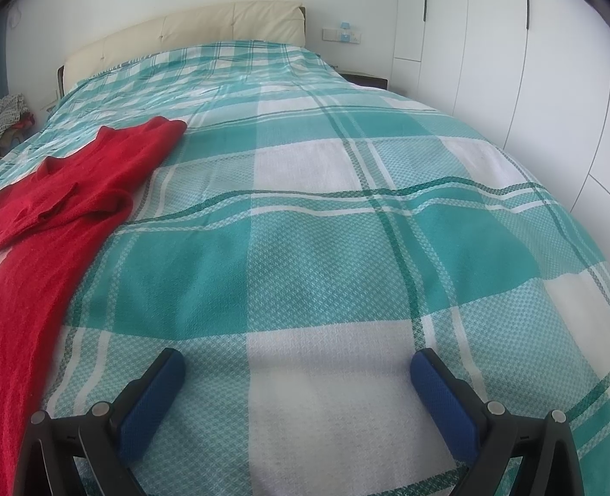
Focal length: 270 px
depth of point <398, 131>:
232 millimetres
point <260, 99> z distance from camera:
353 millimetres
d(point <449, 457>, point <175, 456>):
91 millimetres
